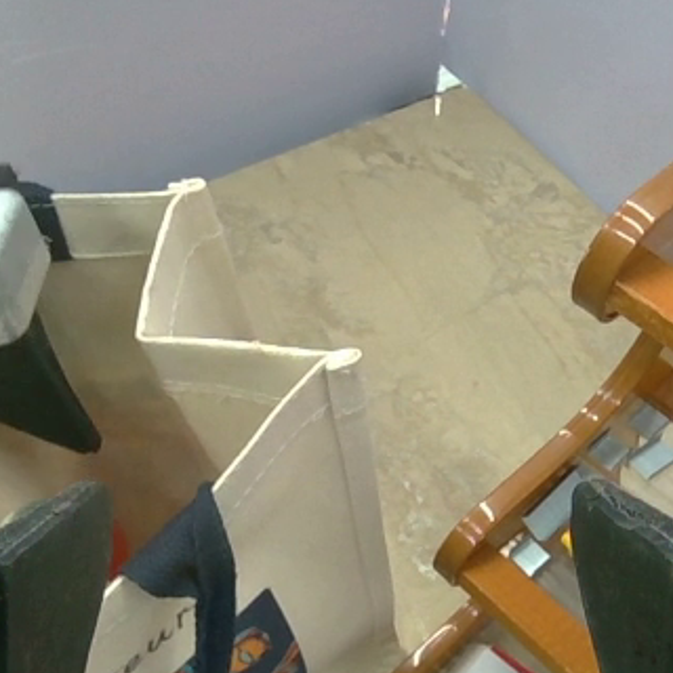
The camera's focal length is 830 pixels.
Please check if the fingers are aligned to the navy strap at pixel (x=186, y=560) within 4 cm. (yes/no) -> no
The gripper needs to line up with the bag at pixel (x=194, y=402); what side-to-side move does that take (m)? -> 0.052 m to the left, roughly.
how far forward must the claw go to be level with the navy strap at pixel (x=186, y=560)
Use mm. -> Roughly 26 mm.
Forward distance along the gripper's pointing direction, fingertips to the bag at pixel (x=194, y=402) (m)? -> Something like 0.103 m.
